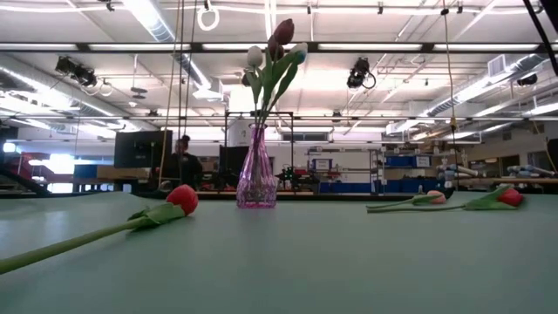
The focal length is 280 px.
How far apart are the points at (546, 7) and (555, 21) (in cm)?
2.2
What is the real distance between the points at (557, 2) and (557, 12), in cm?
1.3
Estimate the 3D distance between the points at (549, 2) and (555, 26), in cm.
3.2
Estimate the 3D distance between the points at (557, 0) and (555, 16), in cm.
1.9
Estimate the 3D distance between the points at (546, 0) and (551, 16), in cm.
2.1
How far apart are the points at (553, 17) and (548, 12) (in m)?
0.009
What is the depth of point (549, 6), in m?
0.364
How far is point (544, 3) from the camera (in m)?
0.367
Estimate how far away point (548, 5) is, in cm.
36.4
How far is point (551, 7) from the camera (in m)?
0.363
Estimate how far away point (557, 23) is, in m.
0.365
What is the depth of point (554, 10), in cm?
36.2
